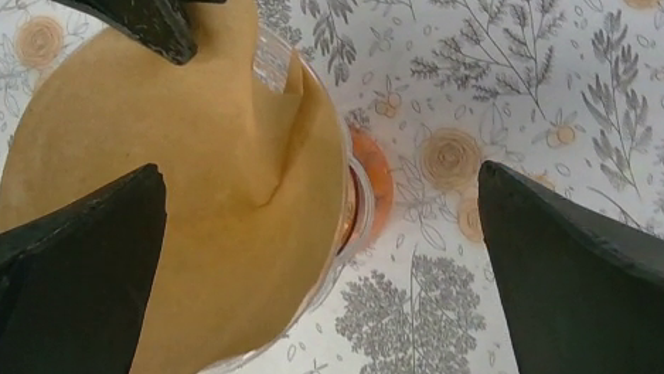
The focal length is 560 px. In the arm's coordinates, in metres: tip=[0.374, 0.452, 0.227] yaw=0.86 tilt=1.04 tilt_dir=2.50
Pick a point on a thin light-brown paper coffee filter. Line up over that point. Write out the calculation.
Thin light-brown paper coffee filter: at (249, 157)
Spot straight below the gripper: (318, 180)
Offset right in the picture ≈ -0.025 m
Offset up in the picture ≈ 0.008 m
Picture right, in the arm's axes = (cos(yaw), sin(yaw)) = (cos(0.86), sin(0.86)) = (0.652, 0.758)
Picture up, in the arm's axes = (-sin(yaw), cos(yaw)) = (-0.758, 0.652)
Move = offset right × picture right + offset up × picture up = -0.025 × (0.652, 0.758) + 0.008 × (-0.758, 0.652) = (-0.022, -0.014) m
Goal = tip + move = (0.374, 0.452) + (-0.022, -0.014) = (0.352, 0.438) m
Length of the move = √((-0.022)² + (-0.014)²) = 0.026 m
Lined up before the move (within 0.02 m)? 0.026 ≥ 0.02, so no
